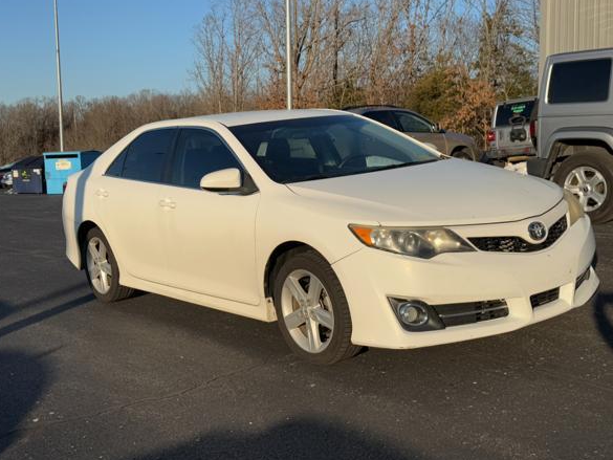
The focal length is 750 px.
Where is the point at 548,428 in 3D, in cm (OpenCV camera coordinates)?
(118, 96, 366)

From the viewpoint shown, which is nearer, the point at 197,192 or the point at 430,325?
the point at 430,325

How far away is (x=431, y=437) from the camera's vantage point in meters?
3.63

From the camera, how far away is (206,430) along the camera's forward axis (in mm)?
3918

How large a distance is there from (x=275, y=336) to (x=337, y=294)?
123 centimetres

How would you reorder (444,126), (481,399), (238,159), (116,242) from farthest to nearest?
1. (444,126)
2. (116,242)
3. (238,159)
4. (481,399)

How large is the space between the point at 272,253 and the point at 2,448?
1897mm

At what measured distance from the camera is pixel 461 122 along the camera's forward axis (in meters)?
26.8

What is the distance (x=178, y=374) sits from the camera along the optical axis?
4.82 m

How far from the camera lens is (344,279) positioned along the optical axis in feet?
14.1

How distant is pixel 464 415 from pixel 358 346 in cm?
82

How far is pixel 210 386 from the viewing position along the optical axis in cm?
456

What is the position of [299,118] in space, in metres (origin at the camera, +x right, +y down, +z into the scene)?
(-0.06, -0.86, 5.87)

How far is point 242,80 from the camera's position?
33733 mm

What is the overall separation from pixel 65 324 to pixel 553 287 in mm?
3952

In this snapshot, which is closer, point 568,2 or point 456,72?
point 568,2

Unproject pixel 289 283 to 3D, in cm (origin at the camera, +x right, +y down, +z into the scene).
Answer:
(-10, 33, 470)

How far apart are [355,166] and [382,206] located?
106 centimetres

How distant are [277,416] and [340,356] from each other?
0.63 metres

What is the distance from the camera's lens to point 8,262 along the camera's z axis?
9.80 meters

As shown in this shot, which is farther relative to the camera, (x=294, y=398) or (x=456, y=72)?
(x=456, y=72)

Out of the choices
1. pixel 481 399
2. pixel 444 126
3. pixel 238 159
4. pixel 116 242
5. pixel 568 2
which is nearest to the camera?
pixel 481 399

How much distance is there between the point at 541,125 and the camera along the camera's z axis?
32.1 feet
